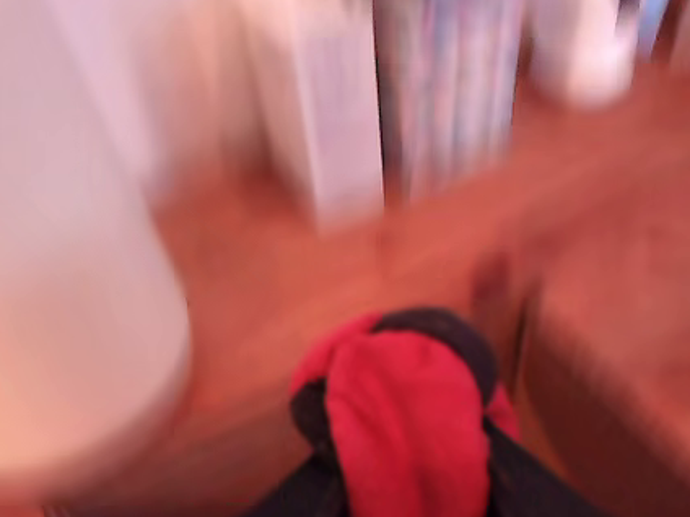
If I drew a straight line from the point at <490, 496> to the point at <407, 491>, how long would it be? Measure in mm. 20 mm
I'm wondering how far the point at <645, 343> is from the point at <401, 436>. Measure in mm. 387 mm
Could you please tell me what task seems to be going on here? A gripper seems to be holding or picking up a soft, rounded object.
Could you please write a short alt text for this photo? A blurry close-up of a gripper at a soft two-tone object, with upright items standing on a surface behind it.
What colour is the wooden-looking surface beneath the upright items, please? Reddish brown
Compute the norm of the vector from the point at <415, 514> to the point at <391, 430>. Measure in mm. 11 mm
